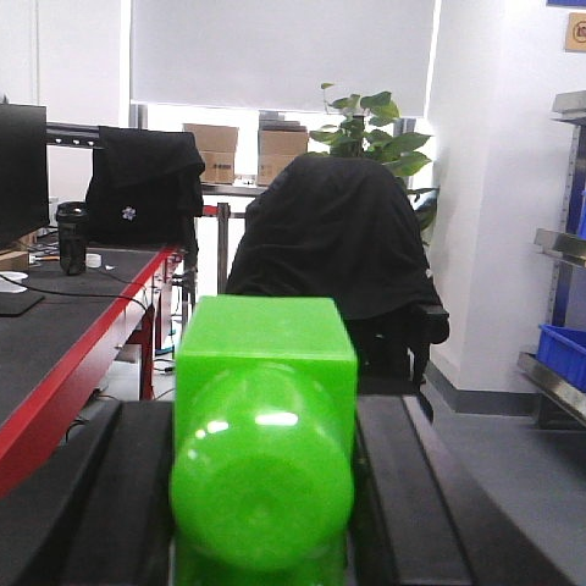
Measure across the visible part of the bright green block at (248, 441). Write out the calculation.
Actual size: about 2.4 cm
Edges: (176, 439), (350, 445)
Size in the image = sqrt((350 - 176)^2 + (445 - 439)^2) = 174 px
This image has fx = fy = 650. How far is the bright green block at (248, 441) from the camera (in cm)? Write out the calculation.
Depth = focal length * actual size / size in the image = 650 * 2.4 / 174 = 9.0 cm
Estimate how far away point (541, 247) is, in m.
2.382
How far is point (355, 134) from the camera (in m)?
2.877
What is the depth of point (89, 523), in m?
0.085
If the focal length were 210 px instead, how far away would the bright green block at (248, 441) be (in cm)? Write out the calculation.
Depth = focal length * actual size / size in the image = 210 * 2.4 / 174 = 2.9 cm
